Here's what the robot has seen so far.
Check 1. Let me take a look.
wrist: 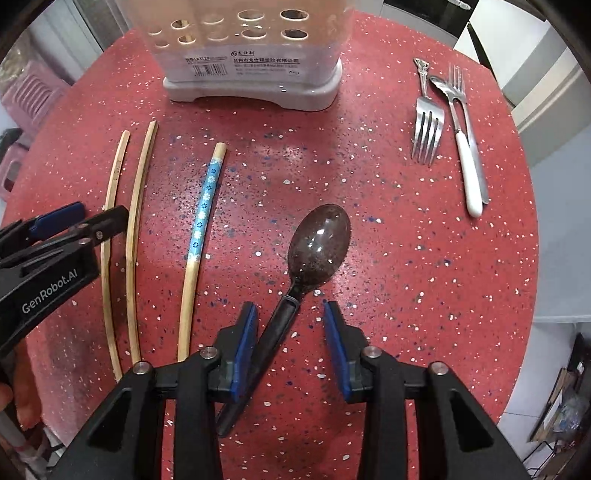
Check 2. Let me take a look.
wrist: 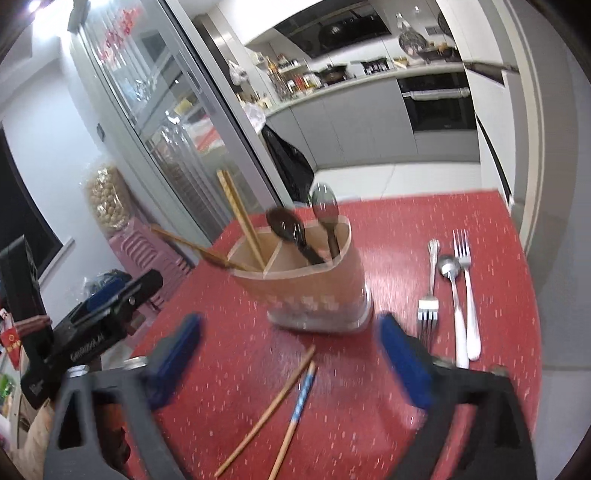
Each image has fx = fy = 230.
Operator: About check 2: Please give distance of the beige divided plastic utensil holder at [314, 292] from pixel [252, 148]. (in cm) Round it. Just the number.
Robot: 48
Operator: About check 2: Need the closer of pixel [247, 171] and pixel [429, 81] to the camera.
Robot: pixel [247, 171]
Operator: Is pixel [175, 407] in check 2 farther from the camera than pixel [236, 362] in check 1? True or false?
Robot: True.
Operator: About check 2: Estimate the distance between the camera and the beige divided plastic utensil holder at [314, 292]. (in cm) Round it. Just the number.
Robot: 23
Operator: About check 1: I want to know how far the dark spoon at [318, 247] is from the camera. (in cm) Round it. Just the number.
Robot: 12
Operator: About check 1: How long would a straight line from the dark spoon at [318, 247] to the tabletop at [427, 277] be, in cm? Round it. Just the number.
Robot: 8
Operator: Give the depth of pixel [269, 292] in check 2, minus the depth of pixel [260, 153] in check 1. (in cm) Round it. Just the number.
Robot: 11
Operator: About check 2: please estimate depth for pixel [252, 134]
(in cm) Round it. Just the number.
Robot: 57
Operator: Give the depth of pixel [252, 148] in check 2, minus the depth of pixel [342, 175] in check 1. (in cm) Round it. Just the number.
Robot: 43
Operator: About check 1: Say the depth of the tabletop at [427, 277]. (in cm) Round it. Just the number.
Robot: 13
